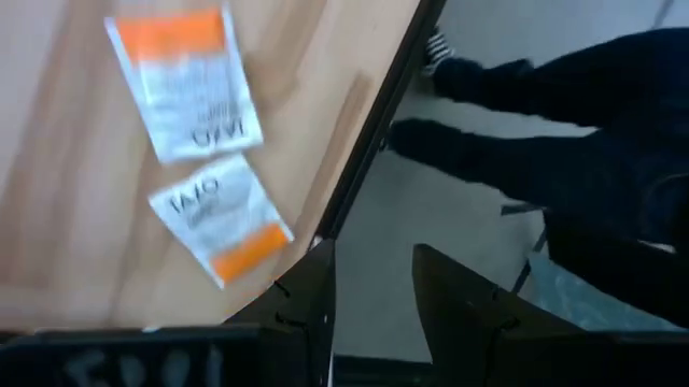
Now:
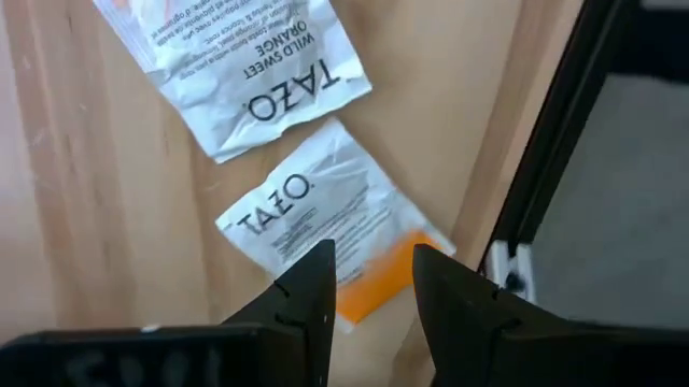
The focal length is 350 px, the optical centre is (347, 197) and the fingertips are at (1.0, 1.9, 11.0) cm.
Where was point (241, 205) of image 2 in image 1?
[170, 191]
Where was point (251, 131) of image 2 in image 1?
[191, 151]
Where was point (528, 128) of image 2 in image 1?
[339, 172]
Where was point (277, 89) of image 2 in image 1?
[212, 131]
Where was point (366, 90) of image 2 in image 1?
[260, 142]
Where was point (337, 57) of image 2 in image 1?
[248, 121]
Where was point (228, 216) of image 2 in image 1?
[159, 197]
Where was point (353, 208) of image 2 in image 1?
[239, 204]
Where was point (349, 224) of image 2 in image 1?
[235, 213]
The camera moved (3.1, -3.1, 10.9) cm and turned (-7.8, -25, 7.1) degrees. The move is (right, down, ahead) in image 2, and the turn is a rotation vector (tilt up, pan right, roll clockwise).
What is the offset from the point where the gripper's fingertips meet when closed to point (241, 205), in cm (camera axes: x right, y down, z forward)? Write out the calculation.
In image 1: (170, 191)
Lens distortion: small
Without the rotation = (170, 191) rotated by (7.8, 25, -7.1) degrees = (333, 156)
Disparity in x = 333 - 241 = 92 px
Pixels from centre = 333 - 347 = -14 px
Depth = (focal length * move right - pixels from centre * move ahead) / disparity = (350 * 3.1 - (-14) * 10.9) / 92 = (1085 - (-152.6)) / 92 = 1237.6 / 92 = 13.5 cm
Right of the camera = (x - centre x) * depth / focal length = (241 - 347) * 13.5 / 350 = -4.1 cm
Down from the camera = (y - centre y) * depth / focal length = (205 - 197) * 13.5 / 350 = 0.3 cm
Offset = (right, down, depth) - fingertips = (-4.1, 0.3, 13.5) - (1.0, 1.9, 11.0) = (-5.1, -1.6, 2.5) cm
If I closed now, would that point be between the fingertips? no
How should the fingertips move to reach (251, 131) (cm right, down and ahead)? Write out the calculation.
In image 1: (191, 151)
Lens distortion: small
Without the rotation = (191, 151) rotated by (7.8, 25, -7.1) degrees = (344, 117)
Disparity in x = 344 - 251 = 93 px
Pixels from centre = 344 - 347 = -3 px
Depth = (focal length * move right - pixels from centre * move ahead) / disparity = (350 * 3.1 - (-3) * 10.9) / 93 = (1085 - (-32.7)) / 93 = 1117.7 / 93 = 12.0 cm
Right of the camera = (x - centre x) * depth / focal length = (251 - 347) * 12.0 / 350 = -3.3 cm
Down from the camera = (y - centre y) * depth / focal length = (131 - 197) * 12.0 / 350 = -2.3 cm
Offset = (right, down, depth) - fingertips = (-3.3, -2.3, 12.0) - (1.0, 1.9, 11.0) = (-4.3, -4.2, 1.0) cm
If I closed now, would that point be between the fingertips? no
